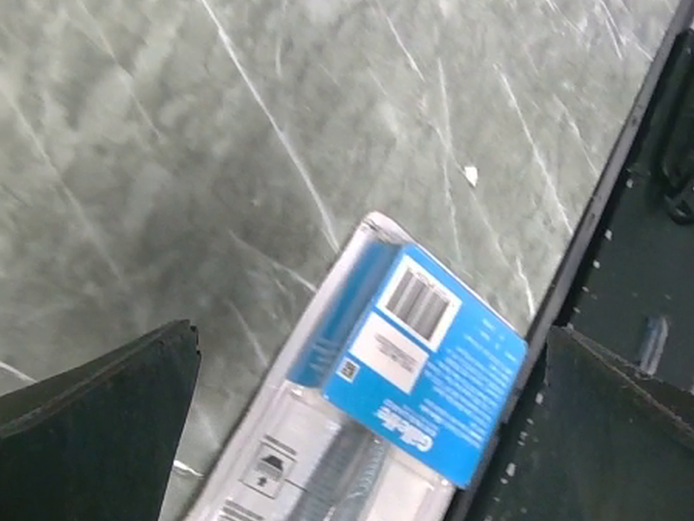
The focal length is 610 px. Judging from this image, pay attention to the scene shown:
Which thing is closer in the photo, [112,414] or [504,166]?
[112,414]

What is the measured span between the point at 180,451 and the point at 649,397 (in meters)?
0.17

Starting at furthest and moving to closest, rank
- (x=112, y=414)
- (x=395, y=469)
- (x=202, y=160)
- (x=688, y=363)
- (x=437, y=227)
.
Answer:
(x=688, y=363)
(x=437, y=227)
(x=395, y=469)
(x=202, y=160)
(x=112, y=414)

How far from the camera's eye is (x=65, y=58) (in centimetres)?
20.3

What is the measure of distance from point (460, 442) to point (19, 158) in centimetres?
18.8

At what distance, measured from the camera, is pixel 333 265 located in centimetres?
24.7

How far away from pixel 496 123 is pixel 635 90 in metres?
0.12

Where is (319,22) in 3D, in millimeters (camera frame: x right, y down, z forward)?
(-11, -98, 251)

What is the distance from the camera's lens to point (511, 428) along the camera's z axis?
11.53 inches

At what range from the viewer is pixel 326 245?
24.6 cm

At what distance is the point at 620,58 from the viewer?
1.151 ft

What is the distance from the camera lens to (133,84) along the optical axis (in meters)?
0.21

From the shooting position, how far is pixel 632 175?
1.134 ft

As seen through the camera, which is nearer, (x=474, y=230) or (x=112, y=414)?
(x=112, y=414)

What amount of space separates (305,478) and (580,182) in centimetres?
21.3

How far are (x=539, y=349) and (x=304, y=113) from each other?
16.6 cm

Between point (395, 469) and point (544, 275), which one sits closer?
point (395, 469)

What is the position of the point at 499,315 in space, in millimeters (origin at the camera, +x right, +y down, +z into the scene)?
(74, 27, 289)

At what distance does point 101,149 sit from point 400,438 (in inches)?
5.84

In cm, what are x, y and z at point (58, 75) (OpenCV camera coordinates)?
(-9.3, -6.0, 20.2)

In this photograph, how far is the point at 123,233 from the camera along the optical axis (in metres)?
0.21

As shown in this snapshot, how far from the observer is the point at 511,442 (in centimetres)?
29.0

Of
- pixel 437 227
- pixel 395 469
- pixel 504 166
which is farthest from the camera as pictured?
pixel 504 166
